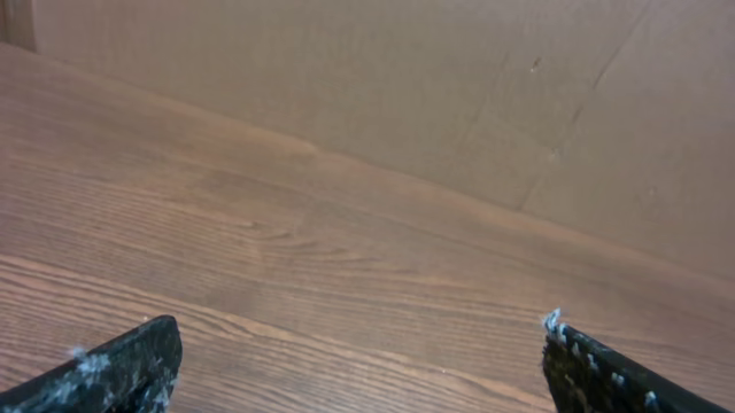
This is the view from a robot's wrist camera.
Query: Looking at this photo, what's the depth of the point at <540, 180>? I need it in centimetres.
Result: ~63.6 cm
Query: whats closer to the camera the point at <288, 321> or the point at <581, 224>
Result: The point at <288, 321>
Query: How much more remote from the camera is the point at <84, 138> than the point at <134, 238>? I need it in centimetres.
Result: ~10.0 cm
